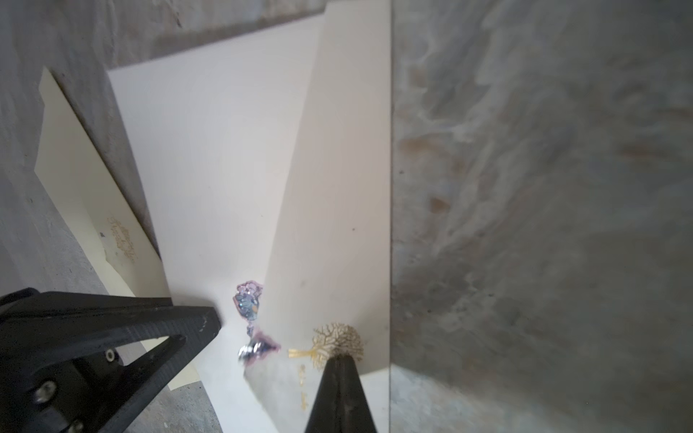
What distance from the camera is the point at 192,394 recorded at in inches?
8.04

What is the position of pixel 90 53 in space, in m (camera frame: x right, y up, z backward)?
(-0.132, 0.092, -0.133)

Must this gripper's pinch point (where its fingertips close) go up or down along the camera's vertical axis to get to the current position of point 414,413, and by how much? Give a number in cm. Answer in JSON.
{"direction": "down", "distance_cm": 1.7}

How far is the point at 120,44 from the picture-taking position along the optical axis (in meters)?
0.119

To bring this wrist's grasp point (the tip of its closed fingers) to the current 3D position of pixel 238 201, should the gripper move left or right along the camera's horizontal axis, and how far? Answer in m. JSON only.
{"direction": "left", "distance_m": 0.039}

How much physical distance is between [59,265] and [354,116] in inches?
15.66

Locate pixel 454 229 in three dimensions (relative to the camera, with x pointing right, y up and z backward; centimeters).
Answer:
(3.6, 0.1, -7.2)

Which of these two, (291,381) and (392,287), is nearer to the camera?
(392,287)

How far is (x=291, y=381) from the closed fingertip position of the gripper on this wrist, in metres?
0.032

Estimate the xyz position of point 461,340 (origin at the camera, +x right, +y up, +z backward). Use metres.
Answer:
(0.042, -0.033, -0.080)

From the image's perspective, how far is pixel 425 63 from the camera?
2.49 inches

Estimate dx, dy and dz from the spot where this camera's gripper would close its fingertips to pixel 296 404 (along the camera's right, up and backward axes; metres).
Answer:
(-0.018, -0.029, -0.026)

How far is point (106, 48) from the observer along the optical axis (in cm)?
12.5

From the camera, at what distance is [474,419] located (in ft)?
0.282

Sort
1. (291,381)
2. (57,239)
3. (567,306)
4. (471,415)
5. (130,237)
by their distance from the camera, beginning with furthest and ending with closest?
1. (57,239)
2. (130,237)
3. (291,381)
4. (471,415)
5. (567,306)

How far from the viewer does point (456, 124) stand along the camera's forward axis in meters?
0.064

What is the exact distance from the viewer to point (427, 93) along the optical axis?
65 mm

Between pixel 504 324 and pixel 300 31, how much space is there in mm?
104

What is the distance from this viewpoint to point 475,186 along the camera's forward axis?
6.6 centimetres

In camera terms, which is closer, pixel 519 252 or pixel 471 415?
pixel 519 252

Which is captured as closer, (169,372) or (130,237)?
(169,372)

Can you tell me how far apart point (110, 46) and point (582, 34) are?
0.185 metres

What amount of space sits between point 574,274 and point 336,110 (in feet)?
0.253

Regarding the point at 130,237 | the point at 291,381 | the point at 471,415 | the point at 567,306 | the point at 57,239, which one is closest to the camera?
the point at 567,306

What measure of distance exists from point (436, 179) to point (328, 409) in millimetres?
68

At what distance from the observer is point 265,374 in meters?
0.124

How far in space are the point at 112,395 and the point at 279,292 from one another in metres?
0.098
